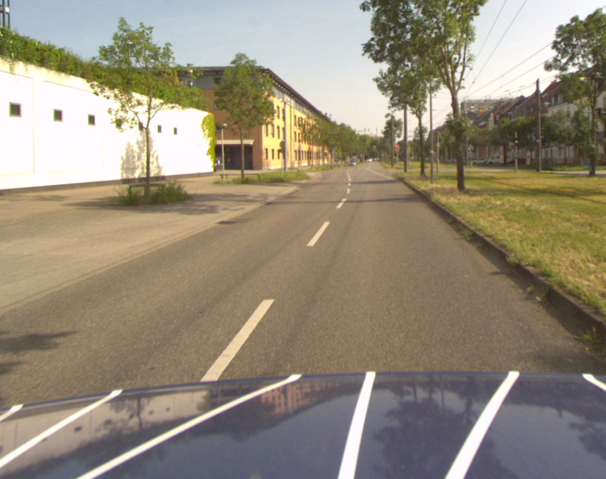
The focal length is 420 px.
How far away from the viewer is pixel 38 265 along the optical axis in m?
8.11

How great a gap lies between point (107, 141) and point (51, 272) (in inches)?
789

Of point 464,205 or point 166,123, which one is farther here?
point 166,123

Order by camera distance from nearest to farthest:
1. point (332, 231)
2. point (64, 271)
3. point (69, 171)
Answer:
1. point (64, 271)
2. point (332, 231)
3. point (69, 171)

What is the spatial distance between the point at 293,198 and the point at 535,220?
11939mm

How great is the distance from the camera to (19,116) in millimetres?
19567

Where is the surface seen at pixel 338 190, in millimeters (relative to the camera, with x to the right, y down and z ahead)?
(2032, -2575, 22195)

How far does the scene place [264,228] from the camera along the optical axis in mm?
11080

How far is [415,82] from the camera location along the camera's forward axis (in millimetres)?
23901

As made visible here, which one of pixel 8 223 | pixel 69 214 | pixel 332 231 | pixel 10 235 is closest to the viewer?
pixel 332 231

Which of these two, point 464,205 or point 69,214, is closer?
point 464,205

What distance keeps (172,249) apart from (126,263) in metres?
1.28

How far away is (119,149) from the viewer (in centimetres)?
2654

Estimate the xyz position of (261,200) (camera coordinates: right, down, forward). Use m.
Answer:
(-1.56, -1.71, 18.30)

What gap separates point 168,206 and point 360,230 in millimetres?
8555

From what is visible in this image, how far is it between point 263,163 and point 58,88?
3750 centimetres

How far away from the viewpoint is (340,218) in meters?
12.0

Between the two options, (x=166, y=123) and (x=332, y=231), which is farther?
(x=166, y=123)

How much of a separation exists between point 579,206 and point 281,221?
27.1 ft

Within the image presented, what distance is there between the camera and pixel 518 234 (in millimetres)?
7375

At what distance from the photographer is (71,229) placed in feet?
37.8

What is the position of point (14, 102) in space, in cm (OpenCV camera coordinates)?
(-1185, -589, 1922)

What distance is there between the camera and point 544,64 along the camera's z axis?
2570cm
